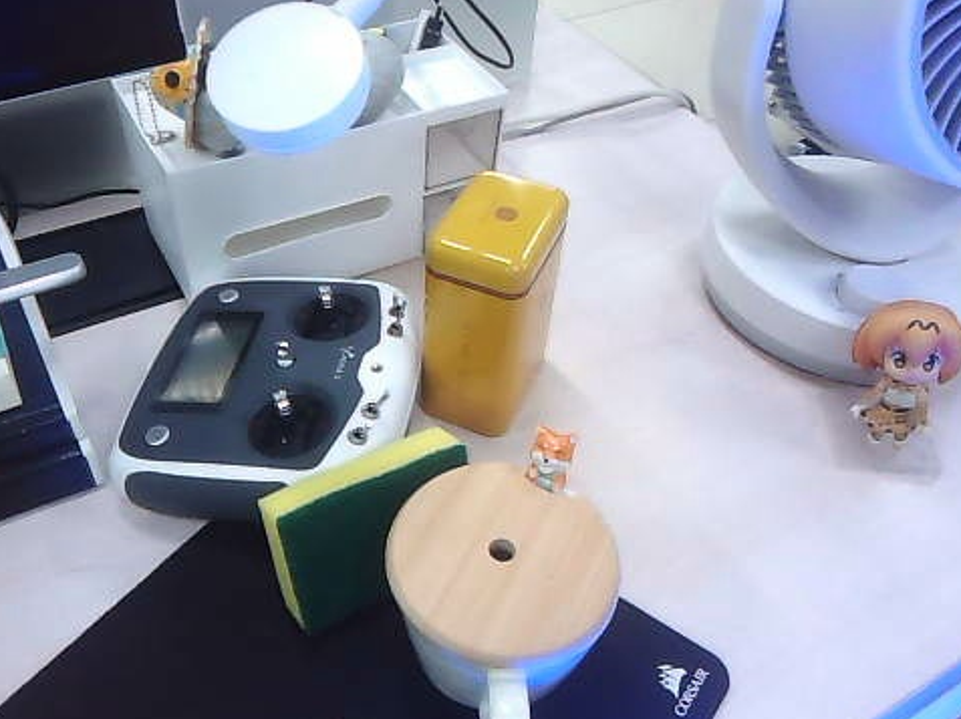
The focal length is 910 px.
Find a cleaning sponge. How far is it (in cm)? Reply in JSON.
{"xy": [325, 520], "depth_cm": 43.6}
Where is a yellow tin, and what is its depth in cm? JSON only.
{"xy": [496, 242], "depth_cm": 48.0}
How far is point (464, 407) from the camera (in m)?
0.557
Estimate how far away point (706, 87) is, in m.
2.583
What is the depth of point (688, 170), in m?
0.775
